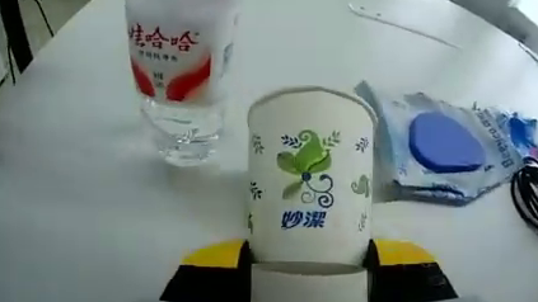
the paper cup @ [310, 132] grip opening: 5.2 centimetres
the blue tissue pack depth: 23.7 centimetres
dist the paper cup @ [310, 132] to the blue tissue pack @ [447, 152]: 18.7 centimetres
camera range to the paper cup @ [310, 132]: 10.9 centimetres
